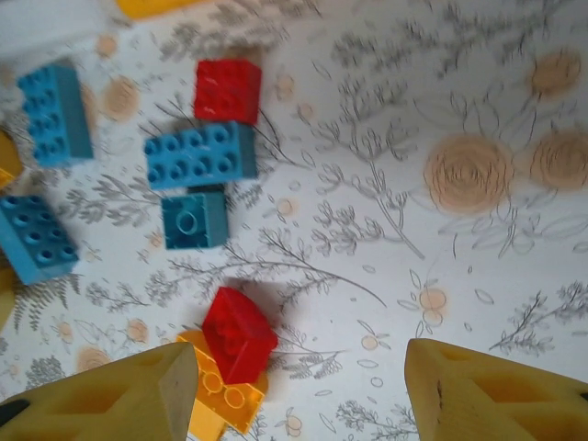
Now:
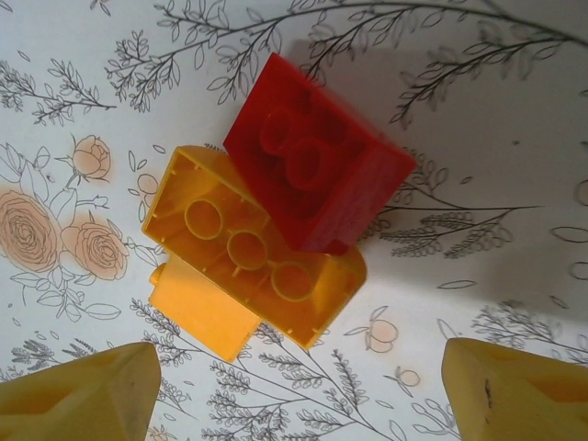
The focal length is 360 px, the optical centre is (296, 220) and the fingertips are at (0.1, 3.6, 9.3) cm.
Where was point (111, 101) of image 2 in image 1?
[147, 302]
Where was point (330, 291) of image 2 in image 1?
[252, 401]
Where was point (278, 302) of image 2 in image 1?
[229, 409]
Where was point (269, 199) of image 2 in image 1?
[217, 359]
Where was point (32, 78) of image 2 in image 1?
[108, 290]
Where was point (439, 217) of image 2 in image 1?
[307, 357]
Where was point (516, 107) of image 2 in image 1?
[327, 305]
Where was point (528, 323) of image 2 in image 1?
[362, 413]
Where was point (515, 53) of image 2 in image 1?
[321, 283]
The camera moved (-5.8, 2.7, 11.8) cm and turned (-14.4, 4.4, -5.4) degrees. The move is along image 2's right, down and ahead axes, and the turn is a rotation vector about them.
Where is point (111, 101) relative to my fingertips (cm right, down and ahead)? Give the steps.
Same point in image 1: (147, 302)
Lens distortion: small
Corrected for the turn = (147, 302) rotated by (14.4, -4.4, 5.4) degrees = (114, 196)
Shift in y = 196 - 101 = 95 px
Pixels from centre = 196 - 220 = -24 px
Depth = (focal length * move down - pixels from centre * move ahead) / shift = (360 * 2.7 - (-24) * 11.8) / 95 = (972 - (-283.2)) / 95 = 1255.2 / 95 = 13.2 cm
Right of the camera = (x - centre x) * depth / focal length = (111 - 296) * 13.2 / 360 = -6.8 cm
Down from the camera = (y - centre y) * depth / focal length = (101 - 220) * 13.2 / 360 = -4.4 cm
From the fingertips = (right, down, depth) - fingertips = (-6.8, -4.4, 13.2) - (0.1, 3.6, 9.3) = (-6.9, -8.0, 3.9) cm
Between the fingers? no
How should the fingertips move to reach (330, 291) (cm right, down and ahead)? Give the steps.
Same point in image 1: (252, 401)
Lens distortion: small
Corrected for the turn = (252, 401) rotated by (14.4, -4.4, 5.4) degrees = (217, 294)
Shift in x = 217 - 330 = -113 px
Pixels from centre = 217 - 296 = -79 px
Depth = (focal length * move right - pixels from centre * move ahead) / shift = (360 * (-5.8) - (-79) * 11.8) / (-113) = (-2088 - (-932.2)) / (-113) = -1155.8 / (-113) = 10.2 cm
Right of the camera = (x - centre x) * depth / focal length = (330 - 296) * 10.2 / 360 = 1.0 cm
Down from the camera = (y - centre y) * depth / focal length = (291 - 220) * 10.2 / 360 = 2.0 cm
From the fingertips = (right, down, depth) - fingertips = (1.0, 2.0, 10.2) - (0.1, 3.6, 9.3) = (0.9, -1.6, 0.9) cm
Between the fingers? no
